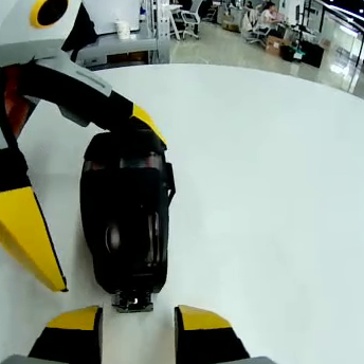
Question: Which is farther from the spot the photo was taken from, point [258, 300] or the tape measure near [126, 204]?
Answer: Point [258, 300]

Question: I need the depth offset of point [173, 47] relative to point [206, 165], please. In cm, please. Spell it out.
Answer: Two hundred seventy-nine centimetres

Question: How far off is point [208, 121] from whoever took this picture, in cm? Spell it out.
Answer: Twenty-nine centimetres

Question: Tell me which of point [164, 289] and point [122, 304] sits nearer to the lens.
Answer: Point [122, 304]

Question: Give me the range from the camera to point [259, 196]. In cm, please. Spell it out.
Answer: Twenty-one centimetres

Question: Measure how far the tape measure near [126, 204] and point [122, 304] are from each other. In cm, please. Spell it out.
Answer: Six centimetres

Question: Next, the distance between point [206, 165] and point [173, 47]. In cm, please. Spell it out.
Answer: Three hundred forty-six centimetres

